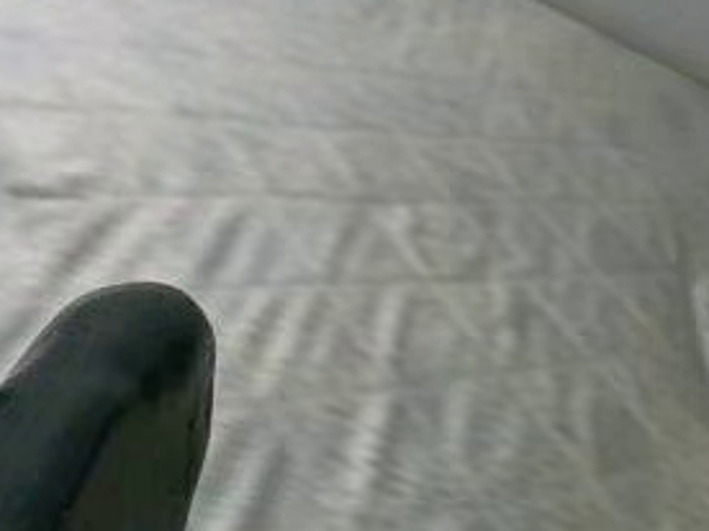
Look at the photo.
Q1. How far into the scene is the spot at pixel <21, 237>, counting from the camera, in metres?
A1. The camera is 0.654 metres from the spot at pixel <21, 237>.

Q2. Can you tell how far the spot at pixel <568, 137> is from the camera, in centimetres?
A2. About 107.8 centimetres from the camera.

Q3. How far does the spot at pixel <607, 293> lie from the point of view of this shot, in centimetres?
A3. I'd estimate 86.6 centimetres.

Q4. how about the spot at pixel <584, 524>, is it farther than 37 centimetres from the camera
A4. yes

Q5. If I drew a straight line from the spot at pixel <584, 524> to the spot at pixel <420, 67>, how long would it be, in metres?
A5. I'd say 0.562 metres.

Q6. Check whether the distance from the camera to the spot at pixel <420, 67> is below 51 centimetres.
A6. no

